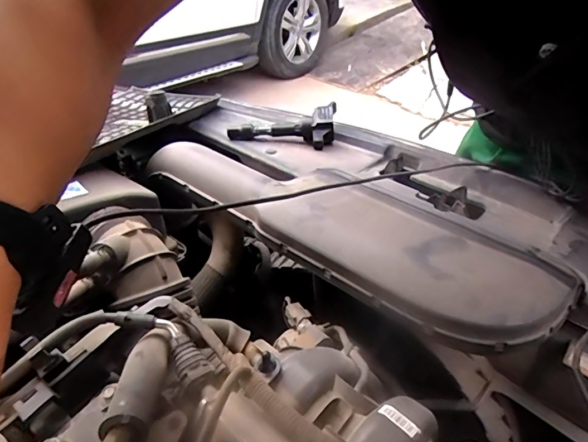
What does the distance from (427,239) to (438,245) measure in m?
0.012

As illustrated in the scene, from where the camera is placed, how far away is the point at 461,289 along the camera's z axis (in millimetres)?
386

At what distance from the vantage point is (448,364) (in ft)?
1.583

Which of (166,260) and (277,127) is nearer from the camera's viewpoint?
(166,260)

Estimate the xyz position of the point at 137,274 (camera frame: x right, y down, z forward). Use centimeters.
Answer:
(-16.5, 5.6, 45.4)

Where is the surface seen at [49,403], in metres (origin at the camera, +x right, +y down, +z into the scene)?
(-0.176, 0.132, 0.313)

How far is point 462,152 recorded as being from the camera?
676 millimetres

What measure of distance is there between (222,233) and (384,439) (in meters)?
0.330

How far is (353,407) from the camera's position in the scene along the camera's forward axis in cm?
35.4

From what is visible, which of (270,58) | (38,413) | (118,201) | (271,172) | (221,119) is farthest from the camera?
(270,58)

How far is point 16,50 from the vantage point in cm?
22.8

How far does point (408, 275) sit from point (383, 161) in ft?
0.911

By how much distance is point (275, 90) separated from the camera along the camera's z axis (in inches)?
108.57

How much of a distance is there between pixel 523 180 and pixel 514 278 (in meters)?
0.229

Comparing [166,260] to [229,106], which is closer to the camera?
[166,260]

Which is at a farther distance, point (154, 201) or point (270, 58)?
point (270, 58)

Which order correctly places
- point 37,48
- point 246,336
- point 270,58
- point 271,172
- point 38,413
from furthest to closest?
point 270,58
point 271,172
point 246,336
point 38,413
point 37,48

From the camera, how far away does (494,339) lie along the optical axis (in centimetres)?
37.2

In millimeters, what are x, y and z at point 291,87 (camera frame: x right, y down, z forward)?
(-15, -884, 2834)

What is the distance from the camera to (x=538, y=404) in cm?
46.2

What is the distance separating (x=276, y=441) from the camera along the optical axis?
30.1 cm

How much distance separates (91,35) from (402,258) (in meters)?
0.312

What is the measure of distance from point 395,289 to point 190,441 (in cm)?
21.5
